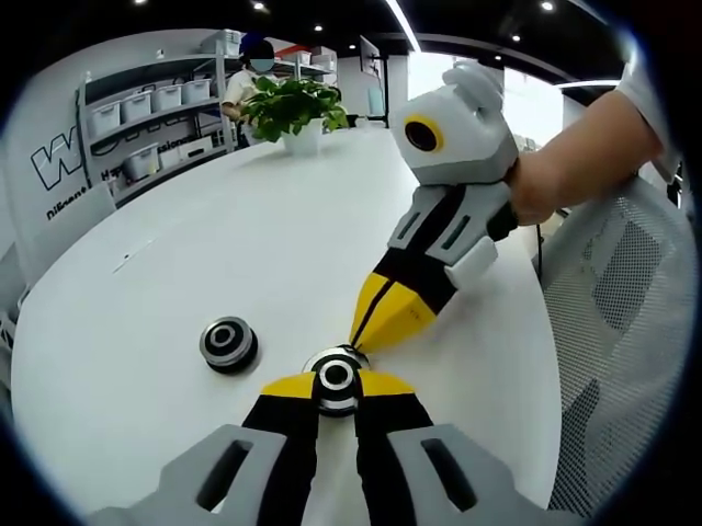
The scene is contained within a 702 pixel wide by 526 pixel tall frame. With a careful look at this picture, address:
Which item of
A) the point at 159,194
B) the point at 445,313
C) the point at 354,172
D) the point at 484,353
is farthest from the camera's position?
the point at 159,194

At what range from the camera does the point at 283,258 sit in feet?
0.810

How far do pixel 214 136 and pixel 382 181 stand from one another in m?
2.633

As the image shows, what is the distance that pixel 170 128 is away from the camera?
5.501ft

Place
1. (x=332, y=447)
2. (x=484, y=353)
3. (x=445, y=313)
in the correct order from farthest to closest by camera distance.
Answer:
(x=445, y=313), (x=484, y=353), (x=332, y=447)

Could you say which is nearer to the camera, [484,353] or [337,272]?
[484,353]

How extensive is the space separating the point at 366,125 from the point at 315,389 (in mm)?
2045

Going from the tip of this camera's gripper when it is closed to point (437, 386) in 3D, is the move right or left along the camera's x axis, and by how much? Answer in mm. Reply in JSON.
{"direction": "right", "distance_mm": 56}

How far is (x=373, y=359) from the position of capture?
15.1 centimetres

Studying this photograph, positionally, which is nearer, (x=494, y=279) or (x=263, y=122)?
(x=494, y=279)

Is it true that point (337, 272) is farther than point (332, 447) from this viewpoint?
Yes

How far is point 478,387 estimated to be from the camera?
12.5 centimetres

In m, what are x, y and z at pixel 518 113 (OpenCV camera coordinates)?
(3.845, -3.451, 3.230)

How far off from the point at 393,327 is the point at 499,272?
0.174 m

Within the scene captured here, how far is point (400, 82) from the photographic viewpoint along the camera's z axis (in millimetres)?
3930

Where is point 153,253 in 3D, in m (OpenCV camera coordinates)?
(-0.307, -0.021, 0.273)

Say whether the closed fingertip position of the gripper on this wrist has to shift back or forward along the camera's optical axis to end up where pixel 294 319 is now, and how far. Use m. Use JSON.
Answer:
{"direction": "forward", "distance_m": 0.066}

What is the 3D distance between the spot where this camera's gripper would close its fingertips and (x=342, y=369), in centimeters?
1.3

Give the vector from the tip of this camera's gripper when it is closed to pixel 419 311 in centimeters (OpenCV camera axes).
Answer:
(3.6, -3.4, 0.4)

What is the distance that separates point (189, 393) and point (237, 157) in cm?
99.6

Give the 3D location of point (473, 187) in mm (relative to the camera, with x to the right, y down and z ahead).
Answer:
(81, -51, 126)

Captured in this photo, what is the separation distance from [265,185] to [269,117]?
0.346 m

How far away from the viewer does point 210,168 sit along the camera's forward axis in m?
0.747

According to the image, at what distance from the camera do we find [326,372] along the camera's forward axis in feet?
0.404

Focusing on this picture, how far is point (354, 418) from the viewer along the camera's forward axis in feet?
0.380

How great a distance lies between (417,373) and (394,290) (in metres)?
0.063

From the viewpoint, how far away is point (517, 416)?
100mm
